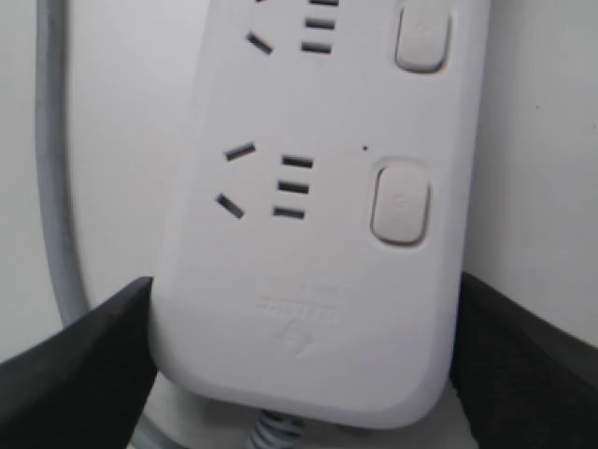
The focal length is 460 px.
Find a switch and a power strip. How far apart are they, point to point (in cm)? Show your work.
Switch: pixel (402, 198), depth ≈ 10.4 cm
Power strip: pixel (306, 290), depth ≈ 10.2 cm
Gap across the image ≈ 3.0 cm
Depth gap = 10.4 − 10.2 = 0.2 cm
Distance = √(gap across the image² + depth gap²) = √(3.0² + 0.2²) = 3.0 cm
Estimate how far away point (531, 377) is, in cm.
8.3
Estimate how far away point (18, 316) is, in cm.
14.3
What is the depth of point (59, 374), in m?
0.076
